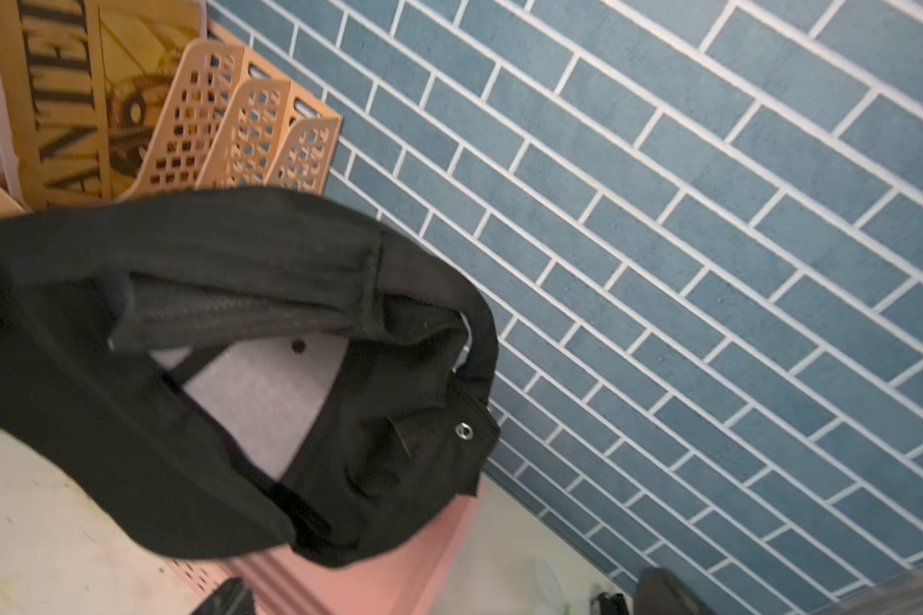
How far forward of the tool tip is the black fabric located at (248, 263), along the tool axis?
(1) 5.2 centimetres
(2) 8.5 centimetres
2
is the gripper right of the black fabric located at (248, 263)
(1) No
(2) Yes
2
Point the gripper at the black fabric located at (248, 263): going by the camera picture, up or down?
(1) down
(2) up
2
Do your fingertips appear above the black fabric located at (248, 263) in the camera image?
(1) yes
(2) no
2
